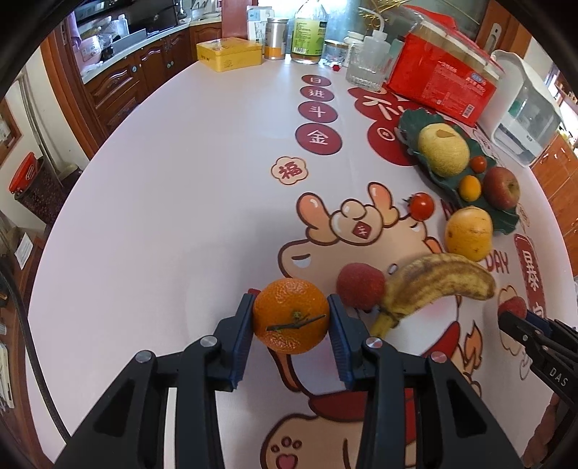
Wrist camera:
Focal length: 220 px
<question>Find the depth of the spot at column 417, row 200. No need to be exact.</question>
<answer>Close to 18 centimeters.</answer>
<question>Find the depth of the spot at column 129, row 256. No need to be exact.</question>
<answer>Close to 15 centimeters.</answer>
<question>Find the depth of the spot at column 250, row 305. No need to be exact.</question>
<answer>Close to 10 centimeters.</answer>
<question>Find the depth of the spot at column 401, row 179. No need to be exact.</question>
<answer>Close to 22 centimeters.</answer>
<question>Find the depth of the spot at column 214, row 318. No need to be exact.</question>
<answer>Close to 14 centimeters.</answer>
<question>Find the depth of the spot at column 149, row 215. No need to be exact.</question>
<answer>Close to 17 centimeters.</answer>
